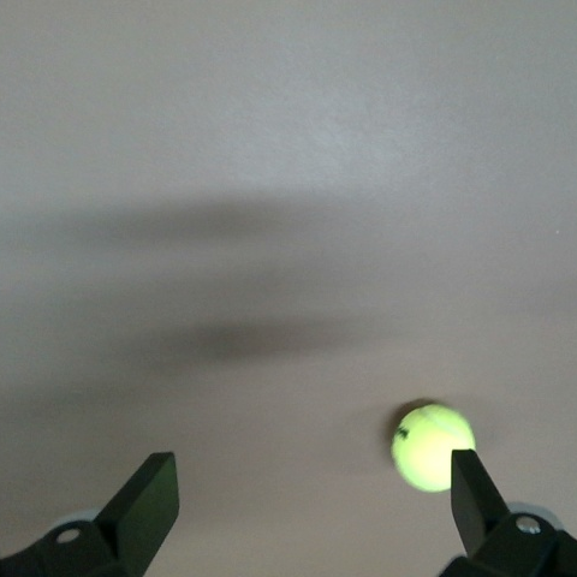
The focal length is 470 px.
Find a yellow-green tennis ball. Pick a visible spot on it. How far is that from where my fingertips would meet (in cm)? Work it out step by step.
Where the fingertips would meet: at (314, 459), depth: about 16.4 cm
Yellow-green tennis ball: at (427, 438), depth: about 37.1 cm
Forward = object depth - fingertip depth = 37.1 - 16.4 = 20.7 cm
Right of the fingertips: about 7.6 cm
Down from the fingertips: about 5.8 cm
Distance = sqrt(forward^2 + right^2 + down^2) = sqrt(20.7^2 + 7.6^2 + 5.8^2) = 22.8 cm
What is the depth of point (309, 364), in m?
0.396
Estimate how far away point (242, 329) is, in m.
0.382
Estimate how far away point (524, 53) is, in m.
0.363
